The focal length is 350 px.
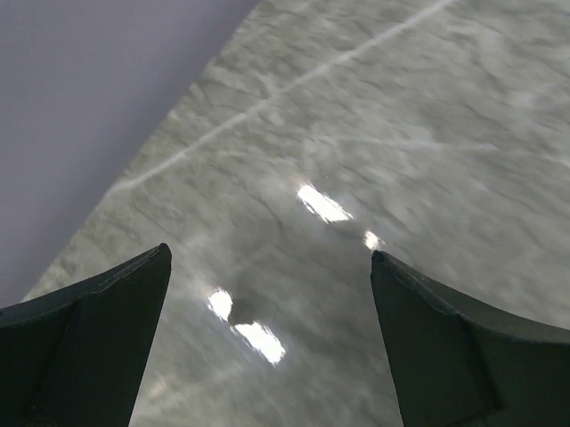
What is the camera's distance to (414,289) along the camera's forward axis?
0.10m

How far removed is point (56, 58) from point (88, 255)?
0.377 ft

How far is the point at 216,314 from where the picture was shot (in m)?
0.20

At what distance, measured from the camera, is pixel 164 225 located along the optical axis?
0.21m

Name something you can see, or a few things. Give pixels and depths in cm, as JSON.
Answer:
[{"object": "pale wall", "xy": [89, 88], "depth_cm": 18.1}]

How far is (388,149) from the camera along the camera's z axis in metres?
0.20

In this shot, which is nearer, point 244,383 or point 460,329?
point 460,329

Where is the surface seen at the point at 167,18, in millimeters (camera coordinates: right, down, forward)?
(-64, -110, 192)

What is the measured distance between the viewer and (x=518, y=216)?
0.18 m

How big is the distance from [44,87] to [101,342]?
0.13m

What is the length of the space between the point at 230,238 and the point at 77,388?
0.12 m

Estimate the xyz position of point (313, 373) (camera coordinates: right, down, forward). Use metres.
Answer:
(0.016, 0.087, 0.191)

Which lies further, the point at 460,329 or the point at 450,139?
the point at 450,139

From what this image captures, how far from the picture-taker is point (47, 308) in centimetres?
8.2

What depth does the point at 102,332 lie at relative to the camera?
0.10 m

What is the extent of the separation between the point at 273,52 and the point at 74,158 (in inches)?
5.29

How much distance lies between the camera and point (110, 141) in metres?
0.21

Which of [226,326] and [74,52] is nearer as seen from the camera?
[74,52]
